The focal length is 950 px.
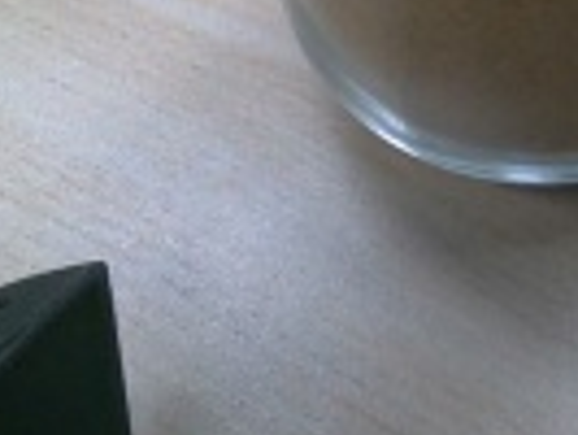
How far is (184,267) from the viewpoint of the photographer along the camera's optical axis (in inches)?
5.99

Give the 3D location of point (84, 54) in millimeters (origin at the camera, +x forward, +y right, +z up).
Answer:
(177, -34, 28)

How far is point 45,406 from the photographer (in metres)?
0.090

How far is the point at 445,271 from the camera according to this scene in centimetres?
14.3

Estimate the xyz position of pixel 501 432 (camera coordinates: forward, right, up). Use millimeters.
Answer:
(129, 30, -30)

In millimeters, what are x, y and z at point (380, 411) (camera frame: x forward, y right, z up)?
(134, 13, -28)

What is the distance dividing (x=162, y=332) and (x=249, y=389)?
17 mm

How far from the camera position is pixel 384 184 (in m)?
0.153

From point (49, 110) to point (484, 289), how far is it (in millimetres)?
81

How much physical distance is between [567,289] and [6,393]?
0.273 ft

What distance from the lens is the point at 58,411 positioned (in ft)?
0.301

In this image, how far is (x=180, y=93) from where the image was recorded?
6.65 inches

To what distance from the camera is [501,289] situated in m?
0.139

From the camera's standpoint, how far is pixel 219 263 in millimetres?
151

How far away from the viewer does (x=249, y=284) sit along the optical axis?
148 millimetres
